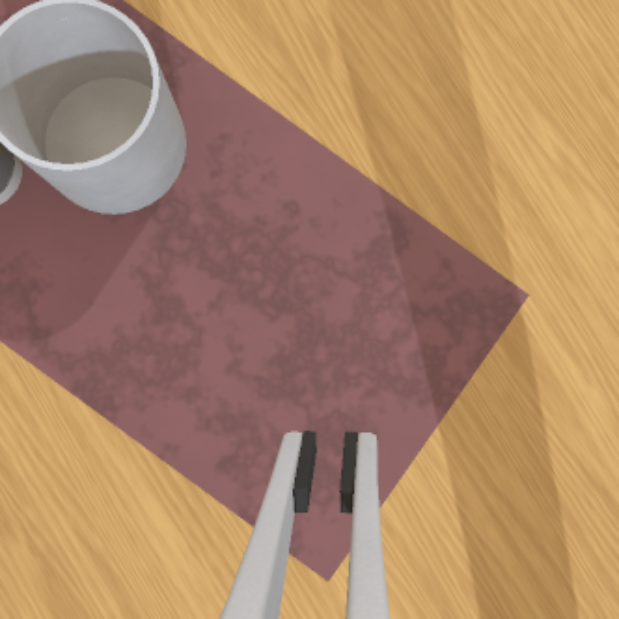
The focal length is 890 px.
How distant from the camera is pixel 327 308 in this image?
0.521 m

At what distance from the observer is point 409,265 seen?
1.720 ft

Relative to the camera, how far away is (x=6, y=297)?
0.518 metres

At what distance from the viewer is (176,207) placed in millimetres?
524

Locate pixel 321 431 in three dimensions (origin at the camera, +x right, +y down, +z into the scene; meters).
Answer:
(0.007, 0.070, 0.515)

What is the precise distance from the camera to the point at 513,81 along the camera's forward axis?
53.5 centimetres

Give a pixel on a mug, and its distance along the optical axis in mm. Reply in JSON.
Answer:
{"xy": [82, 99], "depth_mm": 524}

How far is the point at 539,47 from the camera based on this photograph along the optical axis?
537 mm

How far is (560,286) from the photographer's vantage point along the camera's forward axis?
1.724 feet

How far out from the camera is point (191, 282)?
52.1 cm
